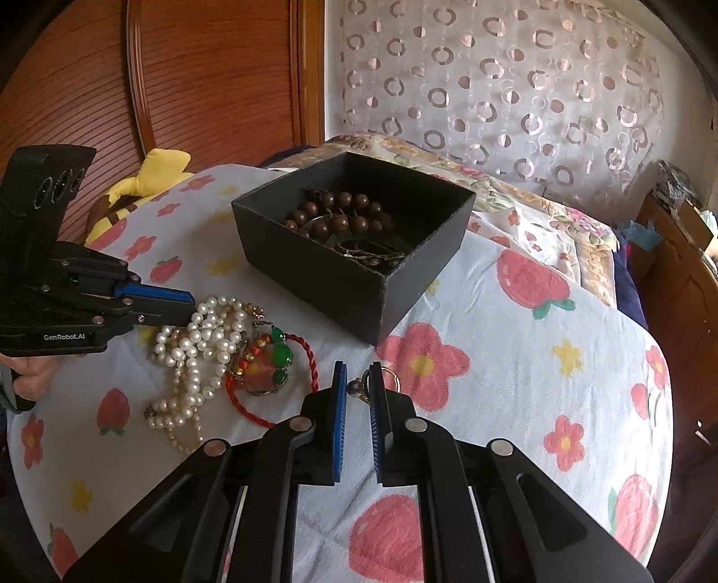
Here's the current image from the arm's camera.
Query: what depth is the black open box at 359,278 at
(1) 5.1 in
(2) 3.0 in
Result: 1
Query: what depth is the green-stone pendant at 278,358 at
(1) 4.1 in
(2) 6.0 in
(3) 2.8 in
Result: 2
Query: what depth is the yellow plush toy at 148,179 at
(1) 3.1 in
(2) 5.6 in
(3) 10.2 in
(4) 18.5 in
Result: 4
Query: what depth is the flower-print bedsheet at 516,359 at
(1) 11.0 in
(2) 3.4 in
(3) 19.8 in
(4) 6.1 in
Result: 4
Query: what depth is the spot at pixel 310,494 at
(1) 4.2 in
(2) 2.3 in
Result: 1
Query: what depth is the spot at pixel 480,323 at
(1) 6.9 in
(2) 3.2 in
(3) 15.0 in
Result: 1
